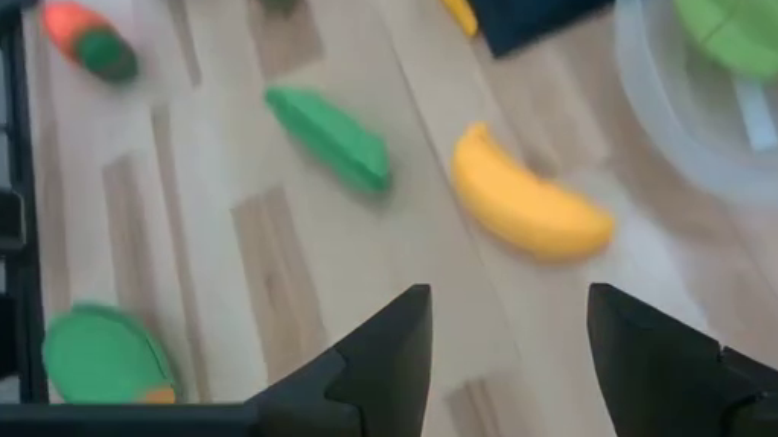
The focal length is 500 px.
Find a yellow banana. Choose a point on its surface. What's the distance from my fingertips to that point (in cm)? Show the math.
Where the fingertips would meet: at (513, 302), depth: about 10.9 cm
Yellow banana: at (539, 215), depth: about 23.7 cm
Forward = object depth - fingertip depth = 23.7 - 10.9 = 12.8 cm
Right of the fingertips: about 2.5 cm
Down from the fingertips: about -2.0 cm
Distance = sqrt(forward^2 + right^2 + down^2) = sqrt(12.8^2 + 2.5^2 + (-2.0)^2) = 13.2 cm
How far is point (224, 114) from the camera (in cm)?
33.3
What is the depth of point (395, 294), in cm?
27.3
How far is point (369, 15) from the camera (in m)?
0.332
